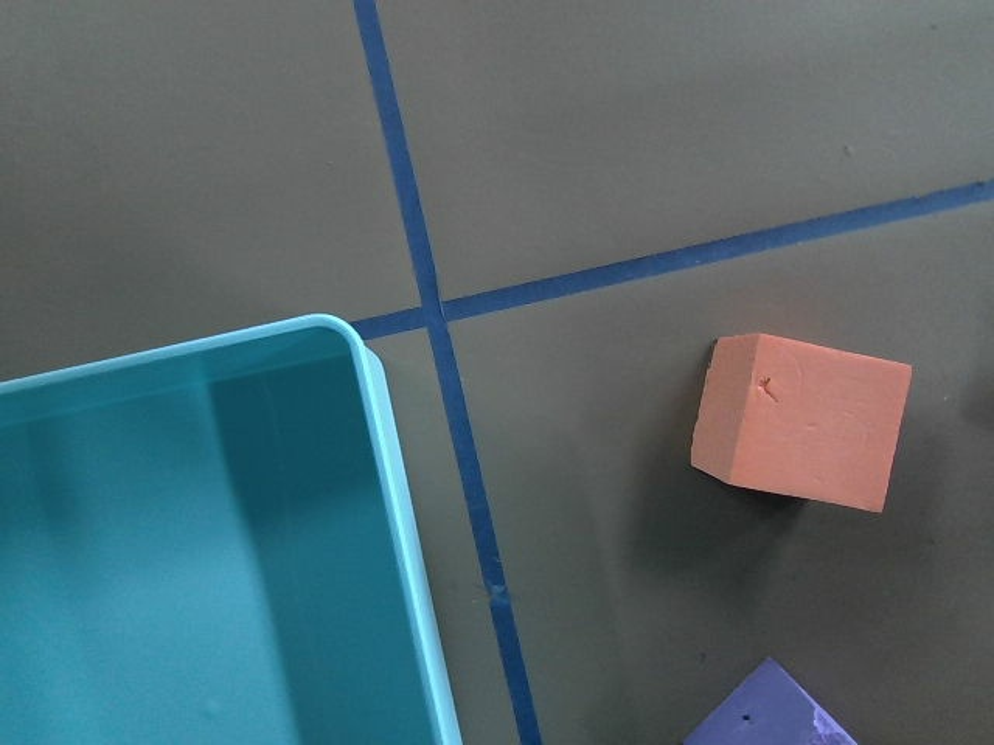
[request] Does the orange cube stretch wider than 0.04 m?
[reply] yes
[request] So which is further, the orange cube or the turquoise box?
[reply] That would be the turquoise box.
